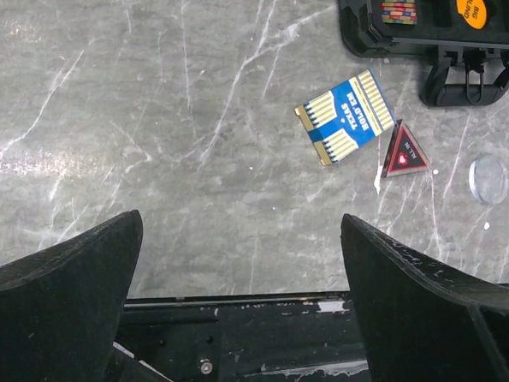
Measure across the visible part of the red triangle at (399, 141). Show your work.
Real size: about 5.8 cm
Opposite edges: (396, 122), (406, 173)
Size in the image = sqrt((406 - 396)^2 + (173 - 122)^2) = 52 px
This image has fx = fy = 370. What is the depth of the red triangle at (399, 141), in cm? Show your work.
Distance = focal length * real size / size in the image = 370 * 5.8 / 52 = 41.3 cm
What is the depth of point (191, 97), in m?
0.33
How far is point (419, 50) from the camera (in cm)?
39.5
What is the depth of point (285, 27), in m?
0.37
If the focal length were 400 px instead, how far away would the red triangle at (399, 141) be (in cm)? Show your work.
Distance = focal length * real size / size in the image = 400 * 5.8 / 52 = 44.6 cm
